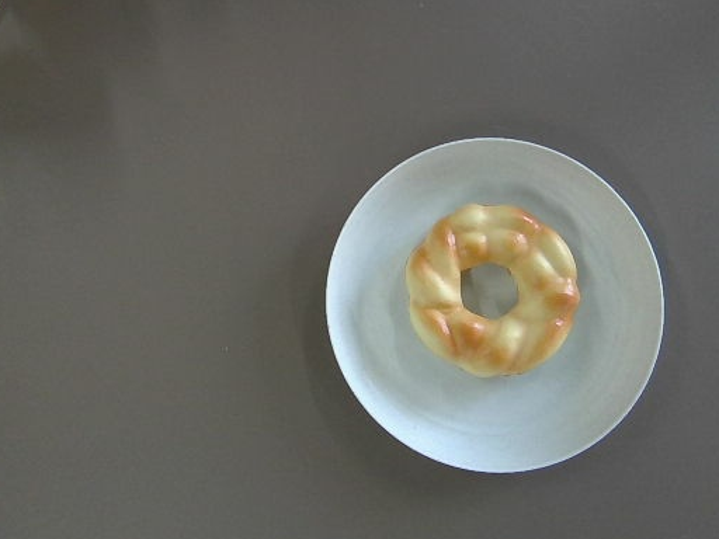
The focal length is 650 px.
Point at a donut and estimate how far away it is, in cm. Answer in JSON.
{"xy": [480, 233], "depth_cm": 40.1}
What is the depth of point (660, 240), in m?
0.418
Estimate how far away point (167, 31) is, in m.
0.464
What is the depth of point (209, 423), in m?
0.423
